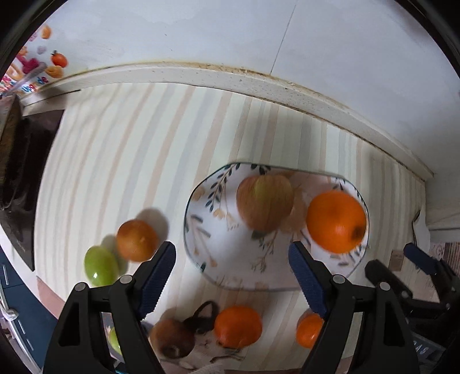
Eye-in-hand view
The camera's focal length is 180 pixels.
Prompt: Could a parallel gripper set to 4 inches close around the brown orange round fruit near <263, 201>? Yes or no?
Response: Yes.

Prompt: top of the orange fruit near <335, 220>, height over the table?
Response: 3.2 inches.

